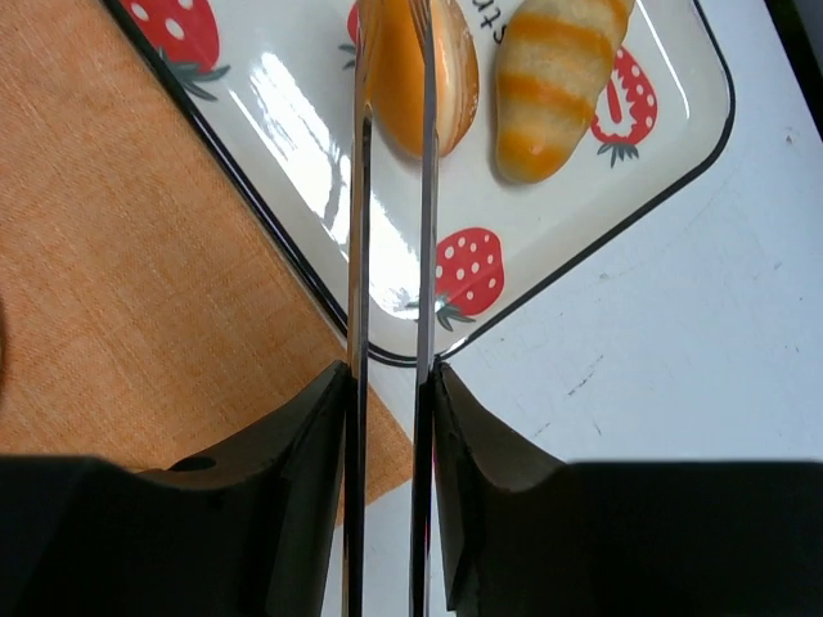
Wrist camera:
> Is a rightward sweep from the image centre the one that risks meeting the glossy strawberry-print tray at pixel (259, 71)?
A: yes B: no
B
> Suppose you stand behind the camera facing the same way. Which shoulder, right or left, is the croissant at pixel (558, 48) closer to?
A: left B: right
B
